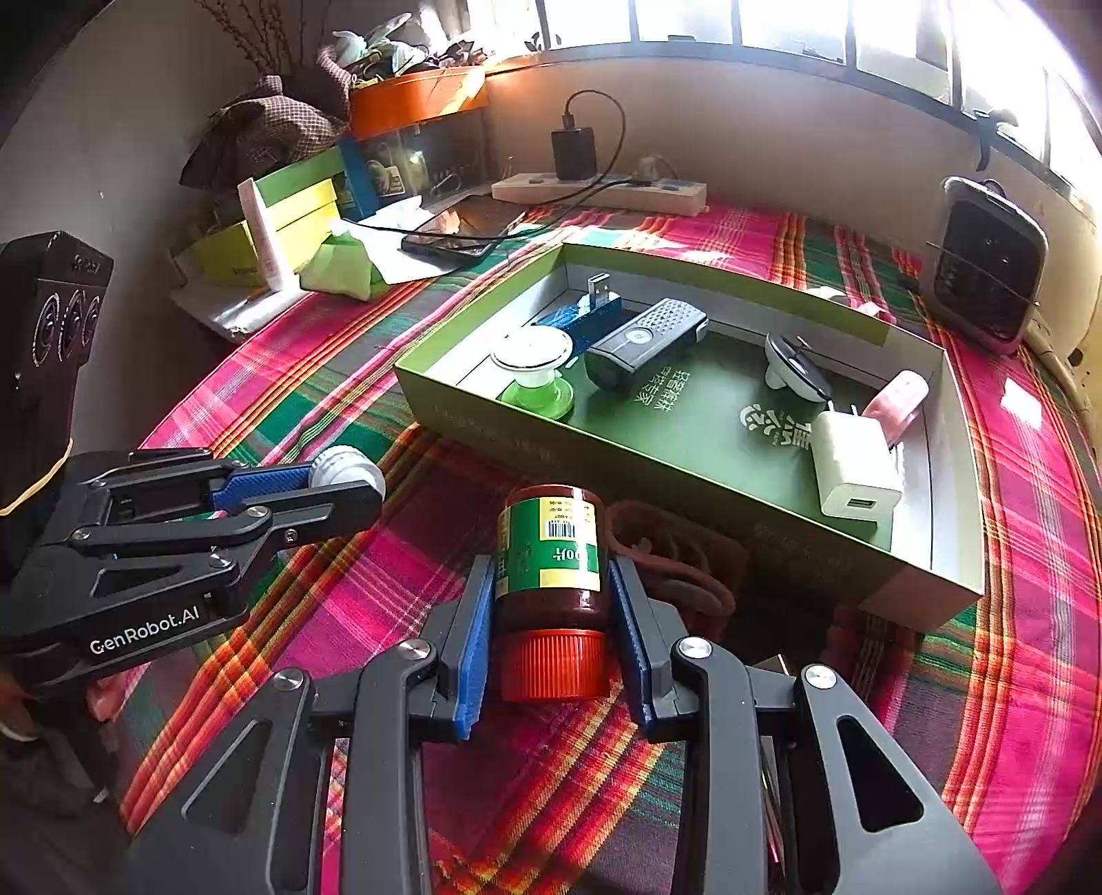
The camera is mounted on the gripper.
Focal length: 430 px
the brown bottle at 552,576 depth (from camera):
10 cm
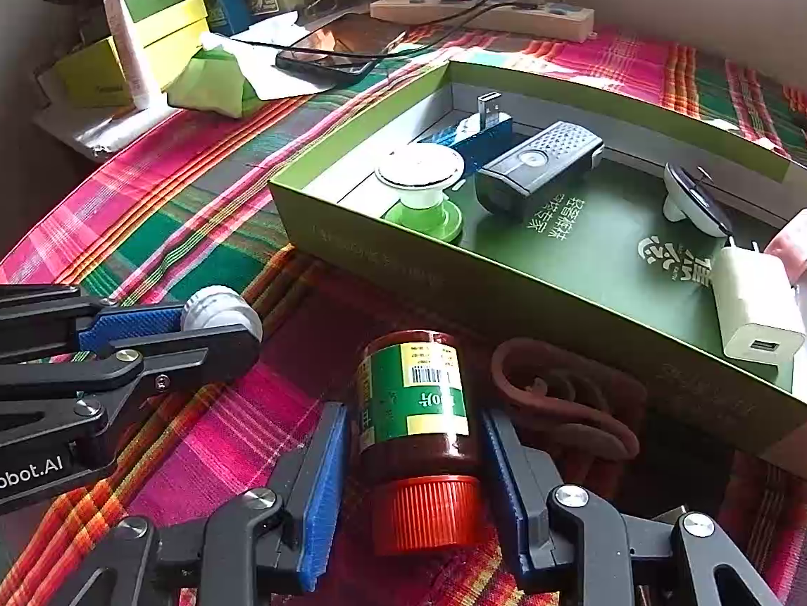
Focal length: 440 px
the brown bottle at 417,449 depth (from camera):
10 cm
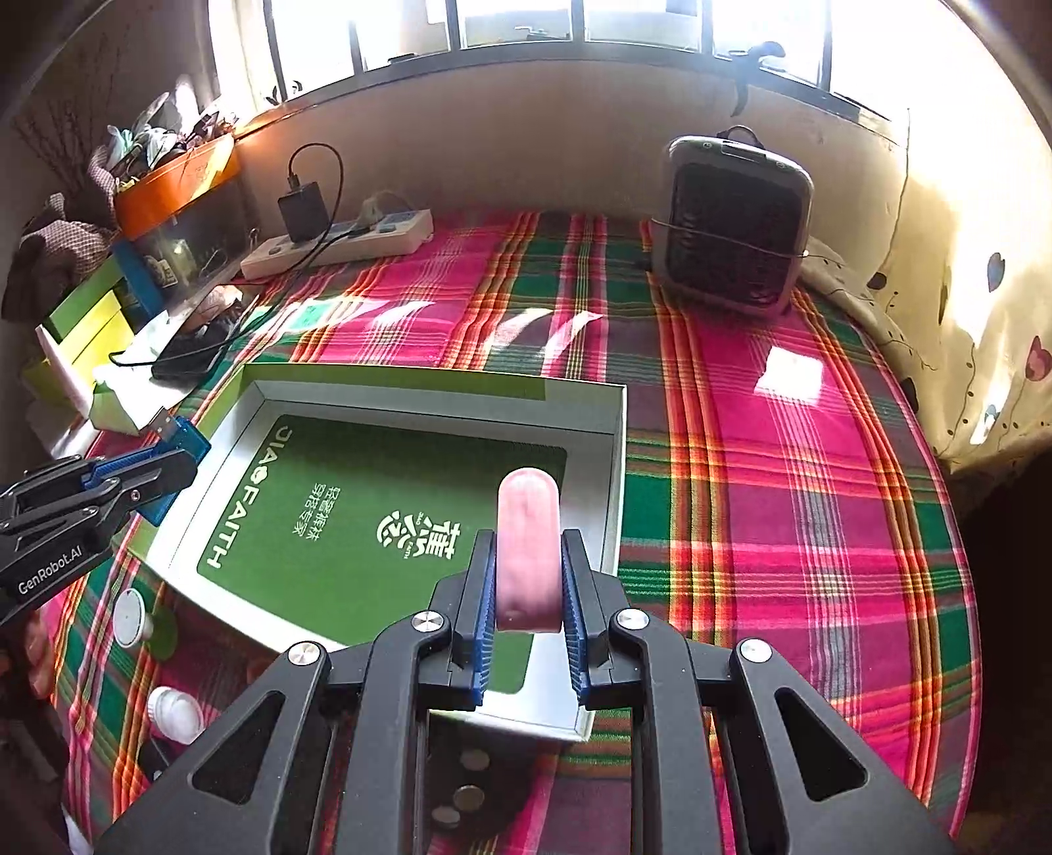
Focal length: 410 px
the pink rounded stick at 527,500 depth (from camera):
12 cm
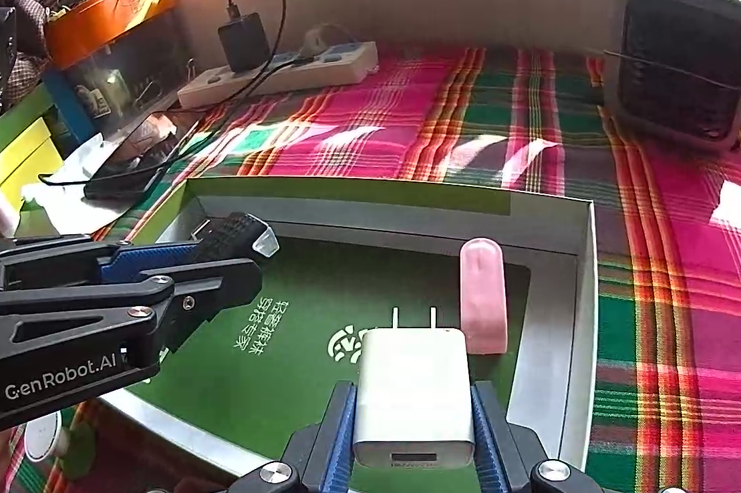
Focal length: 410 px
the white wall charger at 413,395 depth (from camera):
11 cm
